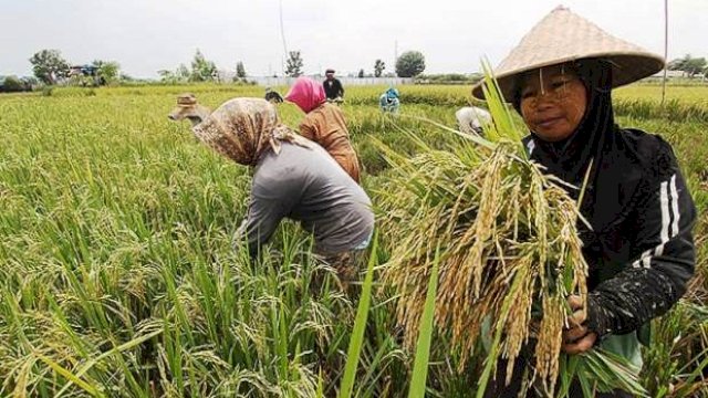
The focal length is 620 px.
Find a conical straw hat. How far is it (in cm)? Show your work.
Position in the image: (572, 48)
Edge pixels: (472, 90), (660, 56)
Span in the image = √((660 − 472)² + (90 − 56)²) = 191 px
Real span ≈ 41.8 cm
Distance from the camera = focal length × real span ÷ span in the image = 620 × 41.8 ÷ 191 = 135.7 cm
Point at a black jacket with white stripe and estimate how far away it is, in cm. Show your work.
Position in the image: (633, 230)
Edge pixels: (624, 131), (637, 330)
Span in the image = √((637 − 624)² + (330 − 131)²) = 199 px
Real span ≈ 42.6 cm
Distance from the camera = focal length × real span ÷ span in the image = 620 × 42.6 ÷ 199 = 132.7 cm
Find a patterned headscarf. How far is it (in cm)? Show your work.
Position in the image: (246, 131)
Edge pixels: (193, 127), (308, 142)
Span in the image = √((308 − 193)² + (142 − 127)²) = 116 px
Real span ≈ 43.2 cm
Distance from the camera = focal length × real span ÷ span in the image = 620 × 43.2 ÷ 116 = 230.9 cm
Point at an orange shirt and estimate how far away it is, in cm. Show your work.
Position in the image: (331, 136)
Edge pixels: (312, 110), (358, 180)
Span in the image = √((358 − 312)² + (180 − 110)²) = 84 px
Real span ≈ 48.7 cm
Distance from the camera = focal length × real span ÷ span in the image = 620 × 48.7 ÷ 84 = 359.5 cm
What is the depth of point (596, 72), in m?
1.378
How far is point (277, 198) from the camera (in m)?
2.215
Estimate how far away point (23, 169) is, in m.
3.424
